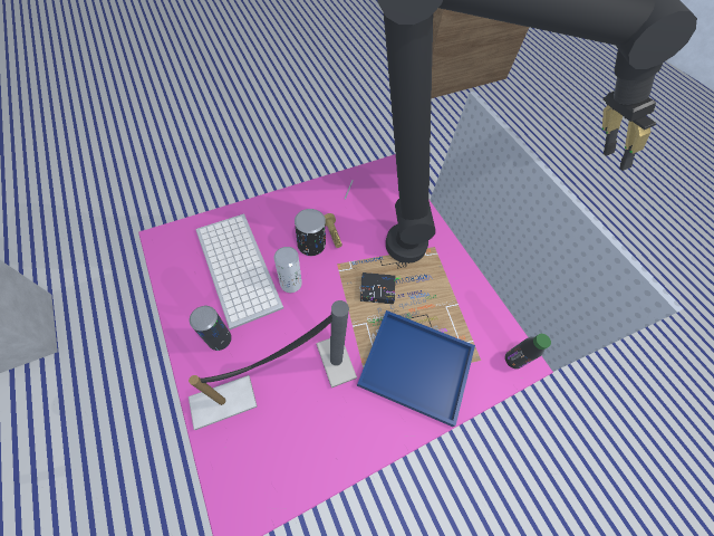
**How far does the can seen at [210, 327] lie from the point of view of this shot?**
I'd say 0.717 metres.

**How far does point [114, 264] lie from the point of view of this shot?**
I'd say 1.633 metres.

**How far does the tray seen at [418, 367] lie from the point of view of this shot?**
I'd say 0.835 metres.

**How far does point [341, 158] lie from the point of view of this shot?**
I'd say 2.054 metres.

